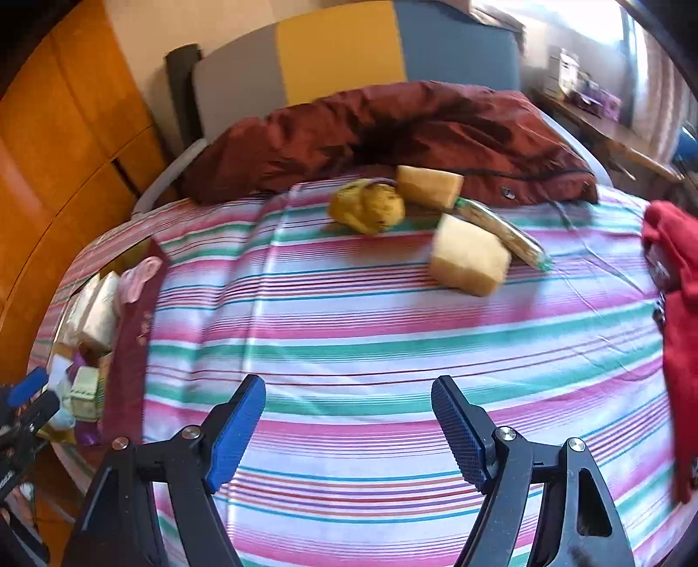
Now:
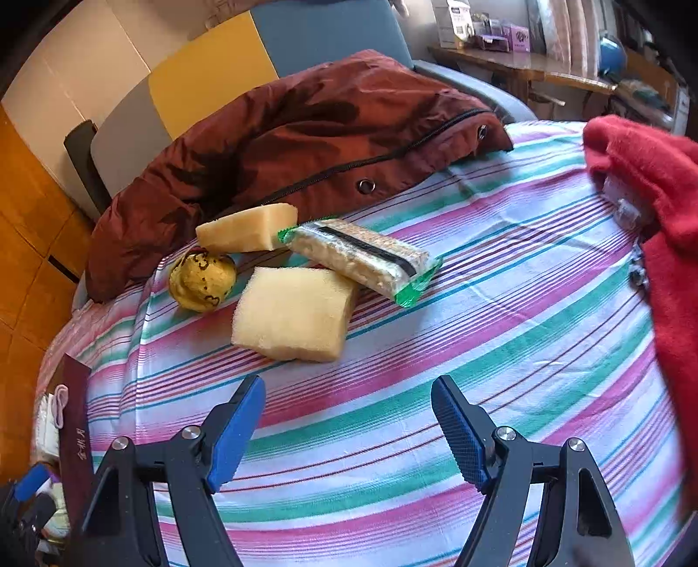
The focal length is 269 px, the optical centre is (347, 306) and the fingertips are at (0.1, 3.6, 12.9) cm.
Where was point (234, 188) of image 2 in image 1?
[388, 150]
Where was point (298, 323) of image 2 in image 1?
[482, 259]
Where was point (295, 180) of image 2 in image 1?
[460, 166]
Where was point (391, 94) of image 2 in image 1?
[535, 136]
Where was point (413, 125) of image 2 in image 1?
[541, 163]
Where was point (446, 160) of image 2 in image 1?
[559, 196]
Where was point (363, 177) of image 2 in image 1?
[506, 185]
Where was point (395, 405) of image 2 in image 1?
[522, 334]
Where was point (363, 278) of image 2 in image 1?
[518, 248]
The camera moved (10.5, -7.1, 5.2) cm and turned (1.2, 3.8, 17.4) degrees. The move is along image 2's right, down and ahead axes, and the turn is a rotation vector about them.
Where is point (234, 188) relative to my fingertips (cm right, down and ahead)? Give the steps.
Same point in image 1: (388, 150)
Lens distortion: too large to triangulate
Depth ≈ 27.8 cm
Right of the camera ≈ -13.5 cm
Down from the camera ≈ -14.1 cm
Offset = (right, down, depth) - fingertips = (-13.5, -14.1, 27.8) - (0.1, 3.6, 12.9) = (-13.6, -17.7, 14.9) cm
If I closed now, would that point be between the fingertips? no
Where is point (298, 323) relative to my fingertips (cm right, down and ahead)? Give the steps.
Same point in image 1: (482, 259)
Lens distortion: too large to triangulate
Depth ≈ 14.6 cm
Right of the camera = (x - centre x) * depth / focal length = (298 - 347) * 14.6 / 269 = -2.7 cm
Down from the camera = (y - centre y) * depth / focal length = (323 - 306) * 14.6 / 269 = 0.9 cm
Offset = (right, down, depth) - fingertips = (-2.7, 0.9, 14.6) - (0.1, 3.6, 12.9) = (-2.8, -2.7, 1.7) cm
If I closed now, would that point be between the fingertips? no
